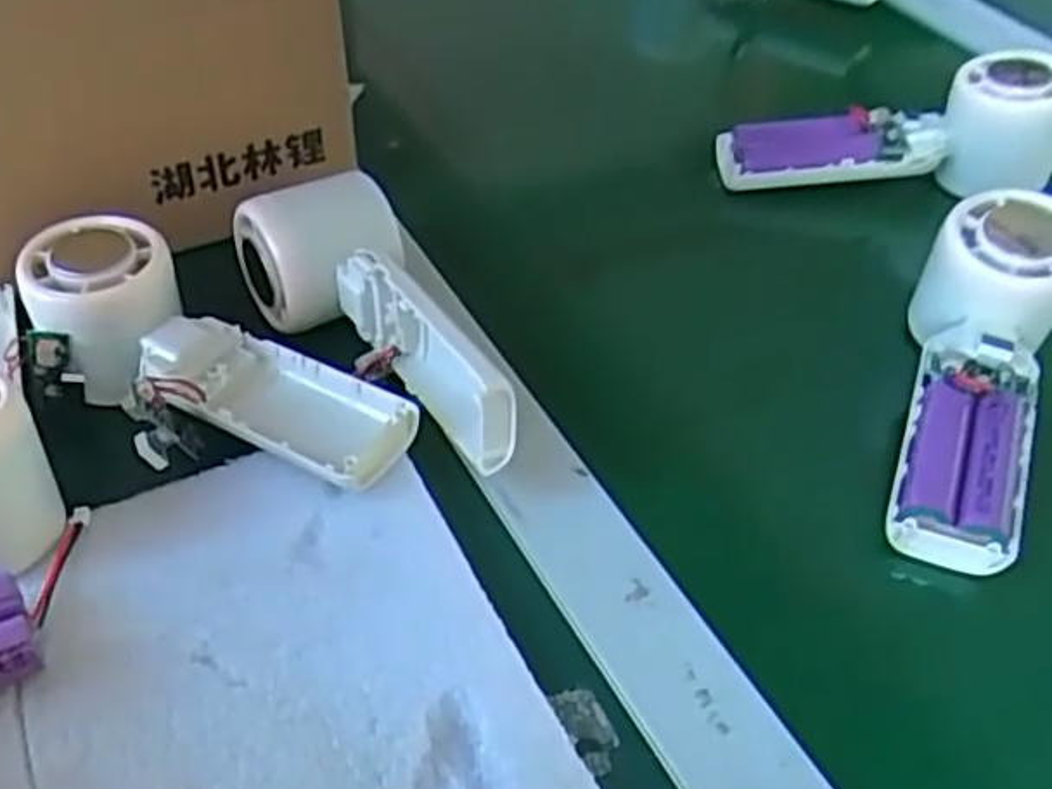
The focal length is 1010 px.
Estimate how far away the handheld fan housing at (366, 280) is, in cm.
39.3
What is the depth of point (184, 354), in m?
0.351
